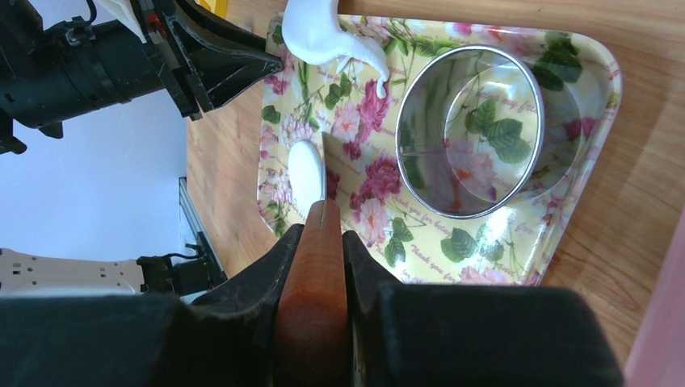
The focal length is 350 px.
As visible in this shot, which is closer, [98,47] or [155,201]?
[98,47]

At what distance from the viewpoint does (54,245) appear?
787 mm

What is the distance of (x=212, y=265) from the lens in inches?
25.66

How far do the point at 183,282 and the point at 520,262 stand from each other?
1.983ft

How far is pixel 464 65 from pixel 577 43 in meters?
0.045

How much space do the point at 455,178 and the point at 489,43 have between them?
6.7 cm

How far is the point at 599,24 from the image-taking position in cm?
12.9

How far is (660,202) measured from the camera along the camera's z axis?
122 millimetres

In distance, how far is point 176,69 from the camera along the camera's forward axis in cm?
26.6

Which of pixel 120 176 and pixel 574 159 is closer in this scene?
pixel 574 159

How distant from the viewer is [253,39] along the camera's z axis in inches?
12.62

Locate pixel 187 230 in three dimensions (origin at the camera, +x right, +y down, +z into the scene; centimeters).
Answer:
(-37.6, 9.6, 85.4)

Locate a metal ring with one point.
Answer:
[468,214]

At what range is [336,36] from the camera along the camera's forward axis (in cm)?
22.3

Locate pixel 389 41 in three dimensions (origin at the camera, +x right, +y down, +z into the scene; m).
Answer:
(0.032, -0.094, 0.216)

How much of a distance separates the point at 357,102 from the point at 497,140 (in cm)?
11.2

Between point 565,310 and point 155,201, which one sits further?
point 155,201

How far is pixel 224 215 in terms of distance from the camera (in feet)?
1.887
